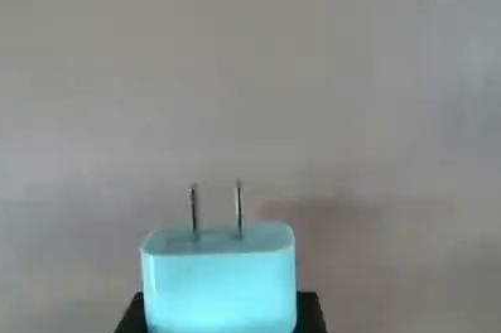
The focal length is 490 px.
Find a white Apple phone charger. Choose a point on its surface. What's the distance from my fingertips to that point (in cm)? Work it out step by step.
Where the fingertips would meet: at (229, 310), depth ≈ 15.6 cm
White Apple phone charger: at (218, 308), depth ≈ 12.7 cm
Forward = object depth − fingertip depth = 12.7 − 15.6 = -2.9 cm
Right of the fingertips ≈ -0.1 cm
Down from the fingertips ≈ -1.1 cm
Straight-line distance = √(forward² + right² + down²) = √((-2.9)² + (-0.1)² + (-1.1)²) = 3.1 cm
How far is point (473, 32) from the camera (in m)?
0.184
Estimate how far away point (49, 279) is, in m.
0.209
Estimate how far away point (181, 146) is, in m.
0.201
